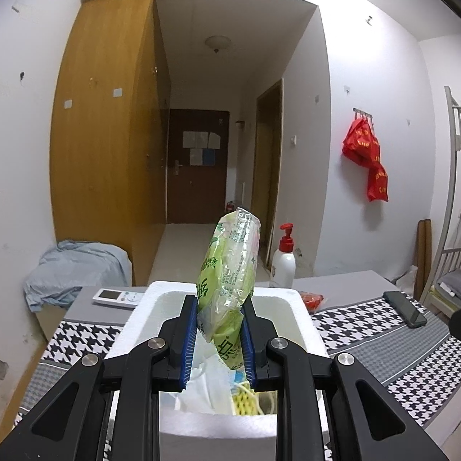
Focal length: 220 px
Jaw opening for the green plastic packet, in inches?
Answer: 1.2
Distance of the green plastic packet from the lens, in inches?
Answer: 4.4
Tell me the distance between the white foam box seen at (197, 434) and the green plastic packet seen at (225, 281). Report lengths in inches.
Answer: 3.6
